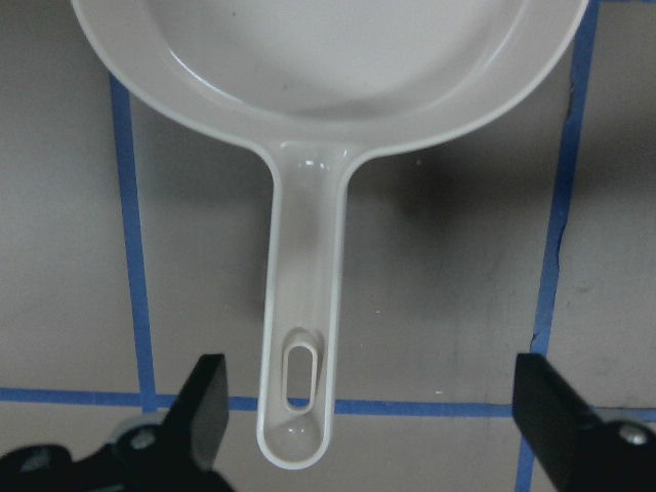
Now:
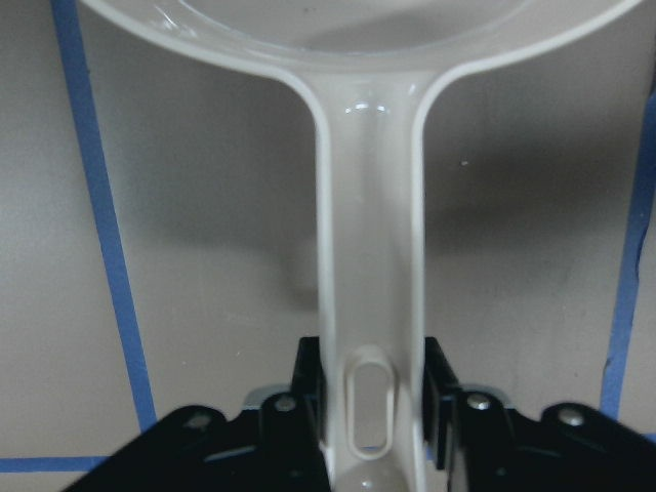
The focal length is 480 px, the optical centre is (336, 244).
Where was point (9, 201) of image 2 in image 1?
[52, 166]
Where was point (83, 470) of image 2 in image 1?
[85, 404]
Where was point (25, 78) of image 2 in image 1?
[76, 69]
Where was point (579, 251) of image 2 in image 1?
[510, 240]
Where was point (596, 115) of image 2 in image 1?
[524, 129]
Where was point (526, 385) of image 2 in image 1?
[465, 353]
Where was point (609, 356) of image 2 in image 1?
[534, 331]
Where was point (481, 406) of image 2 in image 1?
on the gripper
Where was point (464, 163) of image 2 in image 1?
[418, 162]
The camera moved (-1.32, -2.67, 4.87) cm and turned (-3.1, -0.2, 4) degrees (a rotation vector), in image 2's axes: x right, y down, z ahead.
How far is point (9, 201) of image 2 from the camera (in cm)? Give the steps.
In image 1: (52, 166)
Lens distortion: small
Corrected for the turn = (52, 166) rotated by (3.1, 0.2, -4) degrees = (46, 159)
Shift in y = 159 - 201 = -42 px
Pixels from centre = 159 - 244 = -85 px
Depth = (focal length * move down - pixels from centre * move ahead) / shift = (480 * (-2.67) - (-85) * 4.87) / (-42) = (-1281.6 - (-413.95)) / (-42) = -867.65 / (-42) = 20.7 cm
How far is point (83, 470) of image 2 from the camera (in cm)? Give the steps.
In image 1: (85, 404)
Lens distortion: small
Corrected for the turn = (85, 404) rotated by (3.1, 0.2, -4) degrees = (102, 392)
Shift in y = 392 - 470 = -78 px
Pixels from centre = 392 - 244 = 148 px
Depth = (focal length * move down - pixels from centre * move ahead) / shift = (480 * (-2.67) - 148 * 4.87) / (-78) = (-1281.6 - 720.76) / (-78) = -2002.36 / (-78) = 25.7 cm
